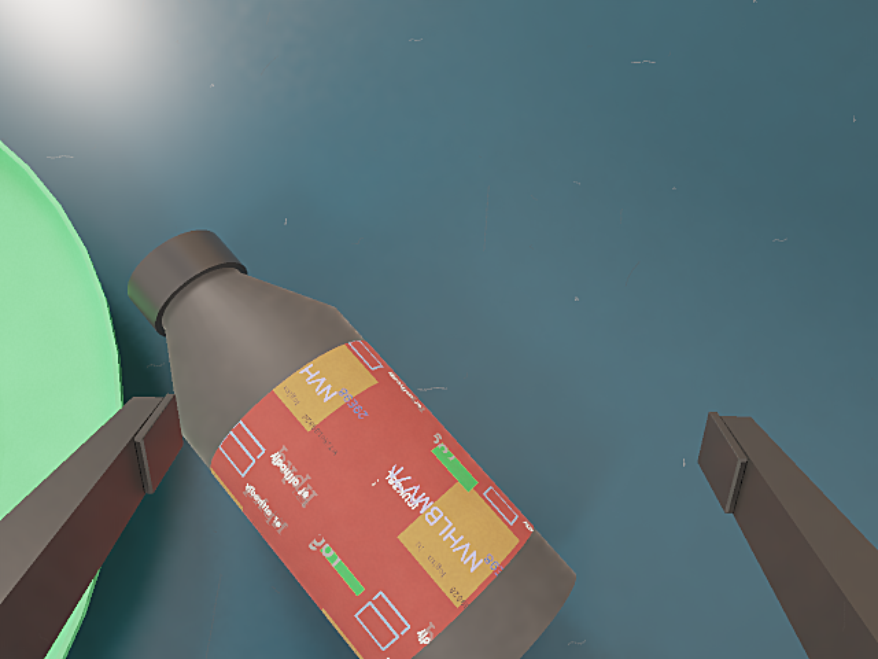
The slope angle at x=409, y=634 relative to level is 28 deg.
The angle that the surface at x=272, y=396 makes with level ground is 7 deg.
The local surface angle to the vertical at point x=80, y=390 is 67 deg.
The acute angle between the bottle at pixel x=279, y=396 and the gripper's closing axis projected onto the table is 46 deg.
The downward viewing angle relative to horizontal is 71 deg.
